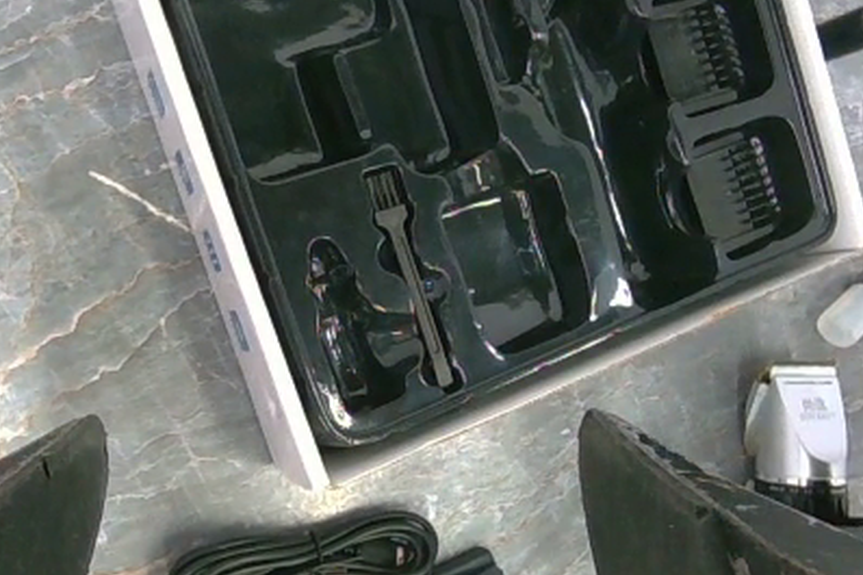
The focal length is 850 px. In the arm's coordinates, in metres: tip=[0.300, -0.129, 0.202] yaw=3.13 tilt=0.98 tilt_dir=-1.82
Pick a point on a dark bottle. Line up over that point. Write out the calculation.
Dark bottle: pixel (857, 27)
Where the gripper would land: (186, 401)
Offset right in the picture ≈ 0.281 m
Offset up in the picture ≈ 0.159 m
Picture right, in the arm's axes = (cos(yaw), sin(yaw)) = (cos(3.13), sin(3.13)) = (-1.000, 0.012)
Picture up, in the arm's axes = (-sin(yaw), cos(yaw)) = (-0.012, -1.000)
Move = offset right × picture right + offset up × picture up = 0.281 × (-1.000, 0.012) + 0.159 × (-0.012, -1.000) = (-0.283, -0.156) m
New position = tip + move = (0.300, -0.129) + (-0.283, -0.156) = (0.017, -0.285) m
Distance to move = √((-0.283)² + (-0.156)²) = 0.323 m
Lined up already (within 0.02 m)? 0.323 ≥ 0.02, so no
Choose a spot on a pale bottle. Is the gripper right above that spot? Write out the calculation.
Pale bottle: pixel (859, 309)
Where the gripper would land: (186, 401)
Offset right in the picture ≈ 0.337 m
Offset up in the picture ≈ 0.040 m
Picture right, in the arm's axes = (cos(yaw), sin(yaw)) = (cos(3.13), sin(3.13)) = (-1.000, 0.012)
Picture up, in the arm's axes = (-sin(yaw), cos(yaw)) = (-0.012, -1.000)
Move = offset right × picture right + offset up × picture up = 0.337 × (-1.000, 0.012) + 0.040 × (-0.012, -1.000) = (-0.337, -0.036) m
New position = tip + move = (0.300, -0.129) + (-0.337, -0.036) = (-0.037, -0.165) m
Distance to move = √((-0.337)² + (-0.036)²) = 0.339 m
Lined up (within 0.02 m)? 0.339 ≥ 0.02, so no
